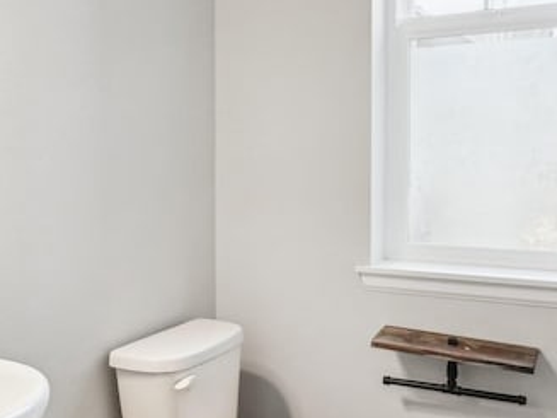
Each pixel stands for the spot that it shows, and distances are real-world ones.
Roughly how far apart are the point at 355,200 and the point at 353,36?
0.51m

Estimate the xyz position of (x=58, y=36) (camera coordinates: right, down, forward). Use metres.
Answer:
(-0.54, -0.42, 1.55)

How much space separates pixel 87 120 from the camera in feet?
5.40

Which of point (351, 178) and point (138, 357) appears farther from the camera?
point (351, 178)

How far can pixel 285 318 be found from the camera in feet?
7.16

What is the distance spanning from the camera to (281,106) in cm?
214

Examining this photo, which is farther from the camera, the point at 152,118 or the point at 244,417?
the point at 244,417

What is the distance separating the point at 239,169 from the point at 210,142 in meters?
0.14

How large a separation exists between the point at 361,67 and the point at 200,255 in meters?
0.80

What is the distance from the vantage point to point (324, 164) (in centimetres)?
209

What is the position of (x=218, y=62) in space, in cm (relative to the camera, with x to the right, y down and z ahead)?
(-21, -51, 222)

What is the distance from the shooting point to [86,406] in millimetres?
1672

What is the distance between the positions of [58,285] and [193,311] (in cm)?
64

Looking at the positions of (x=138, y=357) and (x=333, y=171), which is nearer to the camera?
(x=138, y=357)

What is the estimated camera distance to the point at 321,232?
211cm

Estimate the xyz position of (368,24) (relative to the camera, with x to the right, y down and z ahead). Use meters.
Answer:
(0.27, -0.56, 2.01)

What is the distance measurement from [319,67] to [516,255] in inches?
32.1

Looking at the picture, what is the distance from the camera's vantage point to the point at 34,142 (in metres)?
1.49

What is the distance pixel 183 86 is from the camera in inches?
80.6

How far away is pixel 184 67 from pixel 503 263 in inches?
44.8

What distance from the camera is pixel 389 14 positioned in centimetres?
210
